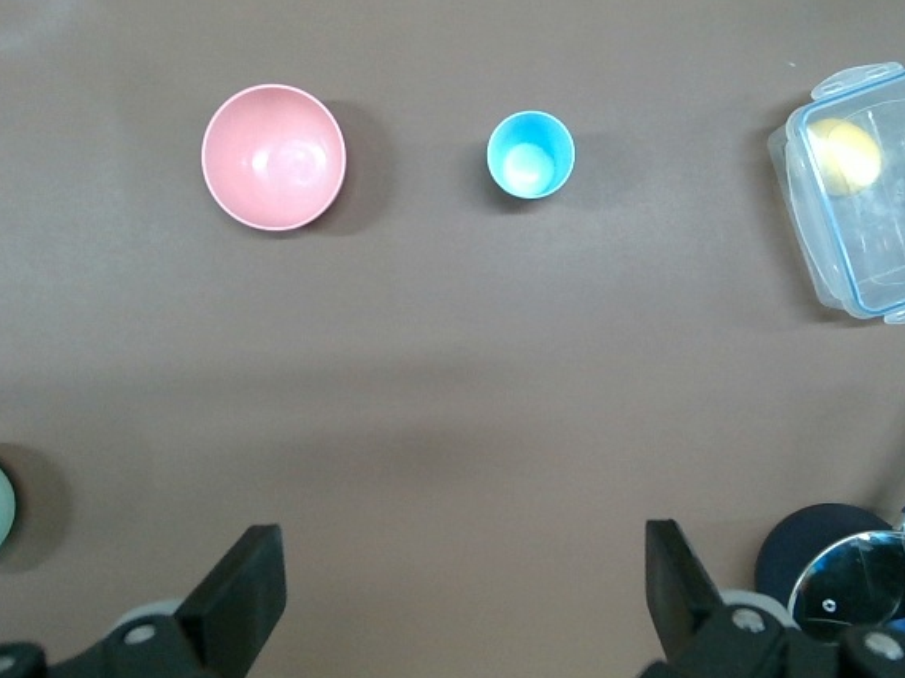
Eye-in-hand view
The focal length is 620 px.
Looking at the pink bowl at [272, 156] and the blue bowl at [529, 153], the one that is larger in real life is the pink bowl.
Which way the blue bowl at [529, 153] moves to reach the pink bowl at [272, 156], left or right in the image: left.
